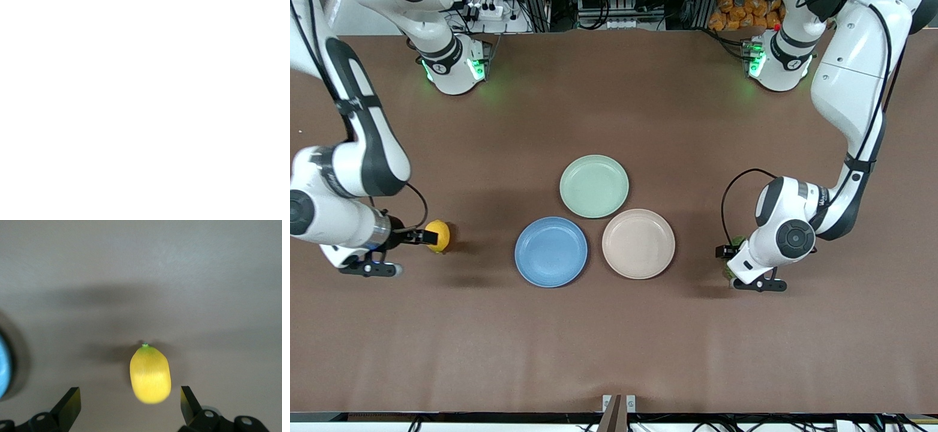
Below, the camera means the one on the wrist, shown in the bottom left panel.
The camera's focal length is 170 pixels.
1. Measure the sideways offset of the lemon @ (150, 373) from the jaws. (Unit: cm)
2.2 centimetres right.
